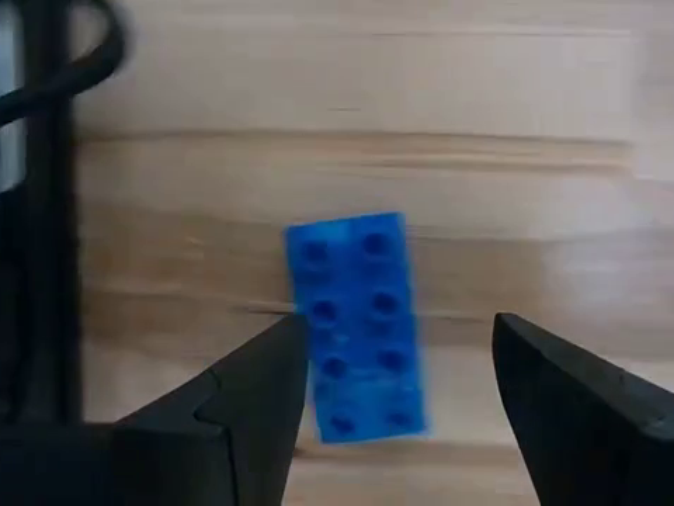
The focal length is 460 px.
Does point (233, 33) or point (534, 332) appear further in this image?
point (233, 33)

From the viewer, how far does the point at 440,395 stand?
15.3cm

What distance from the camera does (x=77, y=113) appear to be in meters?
0.15

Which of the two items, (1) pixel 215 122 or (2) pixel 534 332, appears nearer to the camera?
(2) pixel 534 332

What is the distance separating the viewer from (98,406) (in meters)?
0.17

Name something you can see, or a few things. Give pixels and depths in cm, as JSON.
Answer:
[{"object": "long blue block", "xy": [354, 323], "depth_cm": 12.9}]

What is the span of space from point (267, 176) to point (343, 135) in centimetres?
2.8

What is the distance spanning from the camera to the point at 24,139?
136 mm

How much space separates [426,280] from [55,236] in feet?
0.38

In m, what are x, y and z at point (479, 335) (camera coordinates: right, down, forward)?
(0.048, 0.027, 0.149)

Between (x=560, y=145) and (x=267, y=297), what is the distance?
4.18 inches

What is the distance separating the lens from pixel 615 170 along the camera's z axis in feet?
0.45

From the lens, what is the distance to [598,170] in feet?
0.45

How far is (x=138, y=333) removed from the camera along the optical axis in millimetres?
160

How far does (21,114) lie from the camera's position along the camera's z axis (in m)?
0.14

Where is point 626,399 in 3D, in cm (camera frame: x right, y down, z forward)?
(4.2, 2.1, 6.2)

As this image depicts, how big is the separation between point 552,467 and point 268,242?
0.341 ft

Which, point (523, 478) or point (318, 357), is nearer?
point (318, 357)
